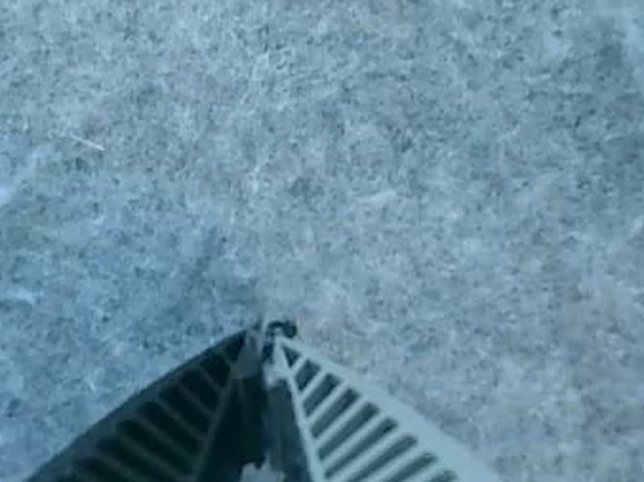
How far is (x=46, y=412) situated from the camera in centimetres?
13.3

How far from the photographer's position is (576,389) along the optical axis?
0.13m

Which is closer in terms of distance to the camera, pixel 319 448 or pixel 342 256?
pixel 319 448

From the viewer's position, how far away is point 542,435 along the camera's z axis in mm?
130

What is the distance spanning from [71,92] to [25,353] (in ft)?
0.14

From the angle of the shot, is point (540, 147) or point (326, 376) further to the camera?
point (540, 147)

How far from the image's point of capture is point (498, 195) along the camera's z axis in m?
0.13

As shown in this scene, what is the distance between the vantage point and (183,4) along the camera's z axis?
13.6cm

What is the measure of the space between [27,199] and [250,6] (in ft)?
0.15

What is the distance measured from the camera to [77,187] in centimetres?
13.5

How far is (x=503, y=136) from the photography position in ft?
0.44

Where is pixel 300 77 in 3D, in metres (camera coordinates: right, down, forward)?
(-0.003, -0.026, 0.135)

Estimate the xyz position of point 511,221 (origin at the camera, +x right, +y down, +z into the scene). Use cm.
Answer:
(2.9, -0.3, 13.2)

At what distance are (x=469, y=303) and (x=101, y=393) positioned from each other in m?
0.06

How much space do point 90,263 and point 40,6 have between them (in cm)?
4.2

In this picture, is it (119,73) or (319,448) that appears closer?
(319,448)

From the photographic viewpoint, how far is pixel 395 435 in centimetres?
9.8

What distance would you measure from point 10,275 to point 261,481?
5.1 centimetres

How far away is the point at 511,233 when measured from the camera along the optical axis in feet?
0.43

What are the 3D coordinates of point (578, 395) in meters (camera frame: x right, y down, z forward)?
(0.038, 0.023, 0.130)
